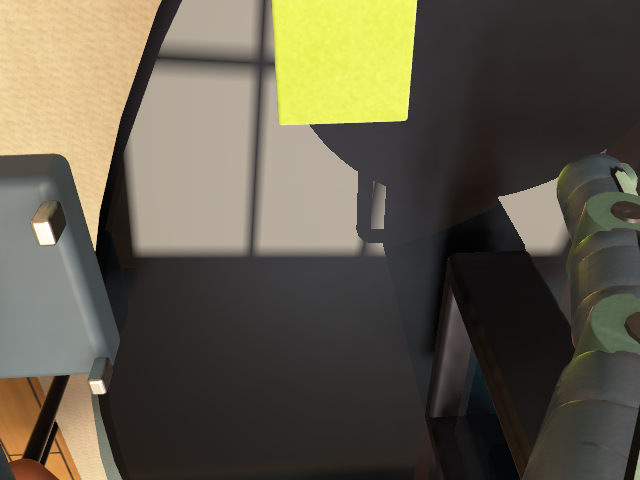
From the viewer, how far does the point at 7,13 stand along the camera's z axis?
0.93 metres

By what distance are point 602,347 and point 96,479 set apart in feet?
6.10

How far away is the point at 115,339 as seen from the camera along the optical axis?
0.32 metres

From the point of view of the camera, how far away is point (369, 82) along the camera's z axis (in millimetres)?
228

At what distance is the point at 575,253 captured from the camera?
0.08m

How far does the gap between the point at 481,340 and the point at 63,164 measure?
0.20 meters

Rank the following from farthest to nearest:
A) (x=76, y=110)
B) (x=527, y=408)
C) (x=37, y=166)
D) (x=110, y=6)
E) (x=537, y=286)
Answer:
(x=76, y=110)
(x=110, y=6)
(x=537, y=286)
(x=37, y=166)
(x=527, y=408)

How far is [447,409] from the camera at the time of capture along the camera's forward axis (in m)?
0.37

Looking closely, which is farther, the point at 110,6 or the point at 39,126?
the point at 39,126

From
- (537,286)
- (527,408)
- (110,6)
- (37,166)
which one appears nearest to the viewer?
(527,408)

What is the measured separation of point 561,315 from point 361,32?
0.16 metres

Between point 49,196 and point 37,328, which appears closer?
point 49,196

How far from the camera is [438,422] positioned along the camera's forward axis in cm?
36.7

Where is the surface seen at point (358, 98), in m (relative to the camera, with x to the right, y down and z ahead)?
(0.015, -0.055, 0.231)

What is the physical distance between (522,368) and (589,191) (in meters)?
0.18

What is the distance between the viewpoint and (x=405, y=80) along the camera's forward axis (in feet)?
0.75

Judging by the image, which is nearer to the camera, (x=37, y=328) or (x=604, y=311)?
(x=604, y=311)

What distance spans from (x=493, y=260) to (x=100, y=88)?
0.89 metres

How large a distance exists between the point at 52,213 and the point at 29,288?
55 millimetres

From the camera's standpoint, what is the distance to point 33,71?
986 millimetres

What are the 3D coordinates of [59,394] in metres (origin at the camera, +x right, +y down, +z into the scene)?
(-0.453, 0.268, 1.031)

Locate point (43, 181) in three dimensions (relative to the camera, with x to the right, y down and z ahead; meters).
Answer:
(-0.114, -0.024, 0.245)

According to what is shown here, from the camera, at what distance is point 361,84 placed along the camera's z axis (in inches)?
8.97
